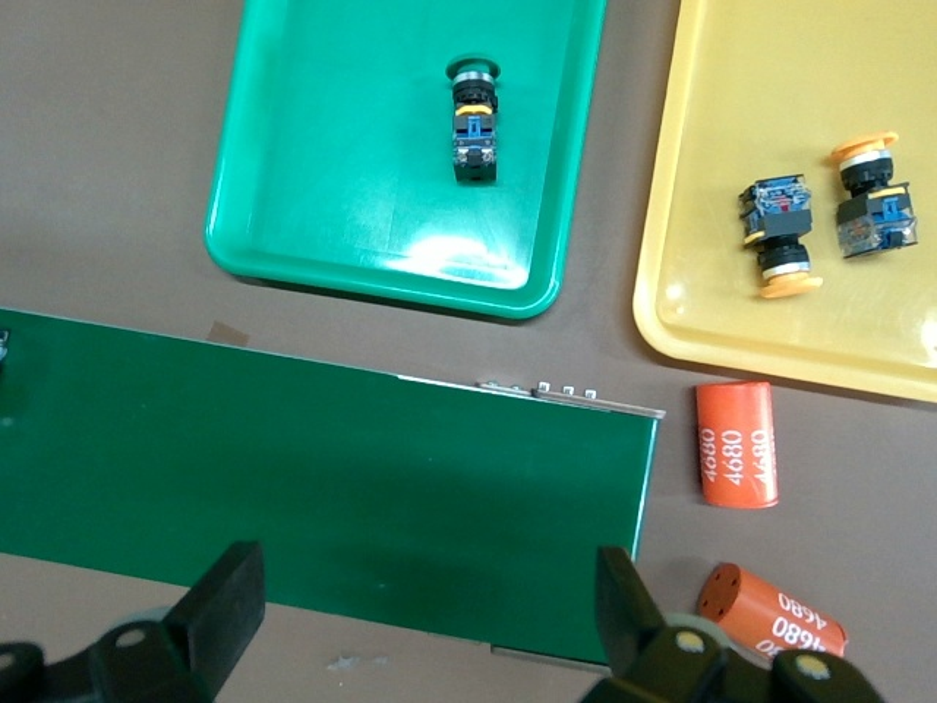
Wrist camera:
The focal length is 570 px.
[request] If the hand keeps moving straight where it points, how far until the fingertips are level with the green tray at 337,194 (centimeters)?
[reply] Approximately 27.3 cm
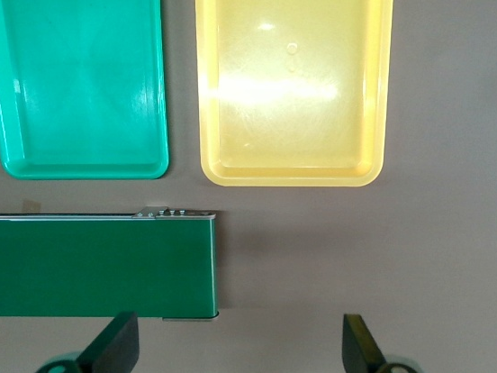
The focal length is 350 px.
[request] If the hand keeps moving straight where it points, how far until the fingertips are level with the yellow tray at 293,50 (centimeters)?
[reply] Approximately 36.3 cm
